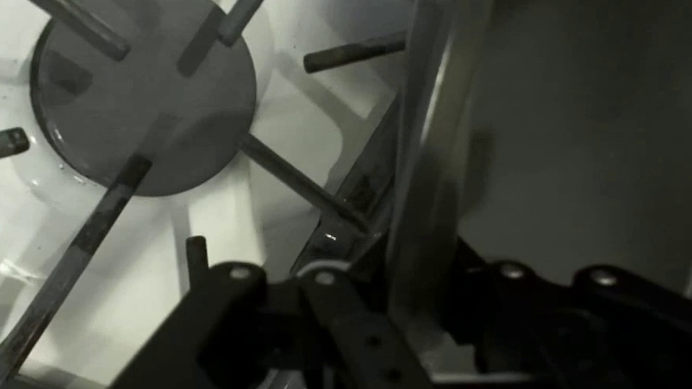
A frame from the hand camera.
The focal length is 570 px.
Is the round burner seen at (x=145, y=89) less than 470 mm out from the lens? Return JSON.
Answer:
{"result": true}
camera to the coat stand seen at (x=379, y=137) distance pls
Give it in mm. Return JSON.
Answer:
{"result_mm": null}
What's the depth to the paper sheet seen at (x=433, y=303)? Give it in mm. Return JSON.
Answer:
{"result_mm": null}
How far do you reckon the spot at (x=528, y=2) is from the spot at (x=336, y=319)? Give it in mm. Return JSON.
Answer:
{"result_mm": 120}
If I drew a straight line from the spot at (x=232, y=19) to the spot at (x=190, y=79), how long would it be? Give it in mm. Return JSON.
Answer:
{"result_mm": 32}
